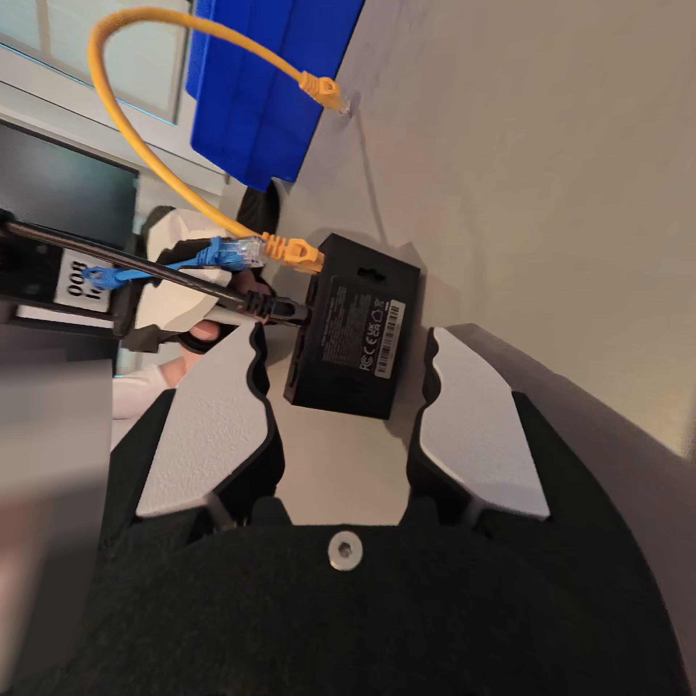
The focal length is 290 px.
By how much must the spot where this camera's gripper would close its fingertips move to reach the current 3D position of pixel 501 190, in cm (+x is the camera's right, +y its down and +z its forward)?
(6.9, -6.0, -1.2)

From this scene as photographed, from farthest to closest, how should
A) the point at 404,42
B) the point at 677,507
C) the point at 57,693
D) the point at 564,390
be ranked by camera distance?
the point at 404,42 → the point at 564,390 → the point at 677,507 → the point at 57,693

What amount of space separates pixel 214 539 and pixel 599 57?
18.7 centimetres

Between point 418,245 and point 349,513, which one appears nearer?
point 418,245

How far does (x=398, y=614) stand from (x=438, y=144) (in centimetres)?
19.8

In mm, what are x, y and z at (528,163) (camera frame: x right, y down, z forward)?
(76, -77, 123)

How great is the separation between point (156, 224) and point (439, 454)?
20.4 cm

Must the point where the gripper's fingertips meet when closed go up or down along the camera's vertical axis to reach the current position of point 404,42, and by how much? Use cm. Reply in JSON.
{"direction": "up", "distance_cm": 19.2}

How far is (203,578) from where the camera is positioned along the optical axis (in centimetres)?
4.5

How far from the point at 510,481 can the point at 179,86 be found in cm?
302.8

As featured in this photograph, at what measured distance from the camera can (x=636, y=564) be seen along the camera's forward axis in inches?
2.02

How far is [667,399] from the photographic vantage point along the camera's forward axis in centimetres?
8.6

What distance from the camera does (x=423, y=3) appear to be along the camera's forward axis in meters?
0.18

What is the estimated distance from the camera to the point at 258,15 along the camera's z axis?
0.21 meters

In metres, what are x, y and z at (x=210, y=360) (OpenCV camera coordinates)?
(-0.046, 0.004, 0.099)

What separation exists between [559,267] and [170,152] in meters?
3.00

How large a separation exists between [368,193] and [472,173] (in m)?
0.09

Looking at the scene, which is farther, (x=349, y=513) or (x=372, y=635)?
(x=349, y=513)

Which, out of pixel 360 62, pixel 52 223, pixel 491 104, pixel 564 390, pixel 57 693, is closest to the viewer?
pixel 57 693

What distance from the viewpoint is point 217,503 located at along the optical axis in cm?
5.9

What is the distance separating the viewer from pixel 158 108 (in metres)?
2.13

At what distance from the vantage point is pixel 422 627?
41mm

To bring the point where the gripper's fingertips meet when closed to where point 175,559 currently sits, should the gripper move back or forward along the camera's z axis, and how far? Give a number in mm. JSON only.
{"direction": "back", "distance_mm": 95}

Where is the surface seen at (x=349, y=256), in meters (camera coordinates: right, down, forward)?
(0.001, -0.044, 0.141)

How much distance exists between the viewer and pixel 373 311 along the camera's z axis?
146mm

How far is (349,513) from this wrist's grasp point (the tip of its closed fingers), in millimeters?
131
